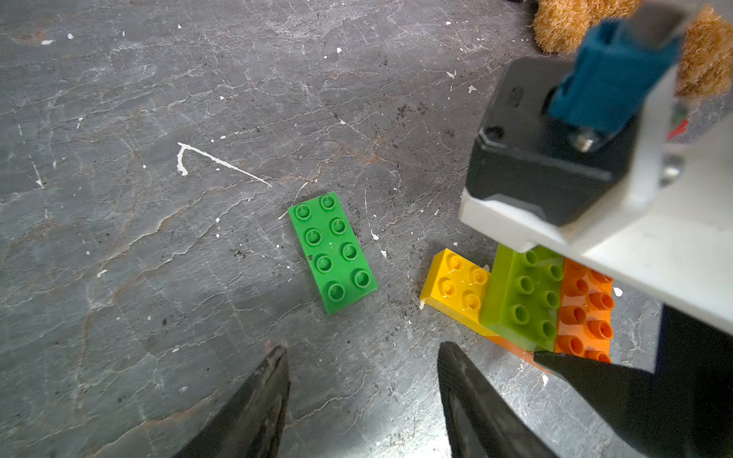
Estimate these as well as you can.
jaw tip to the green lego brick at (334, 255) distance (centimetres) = 7
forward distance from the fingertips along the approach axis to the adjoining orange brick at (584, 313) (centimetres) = 5
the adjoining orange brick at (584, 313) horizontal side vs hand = right
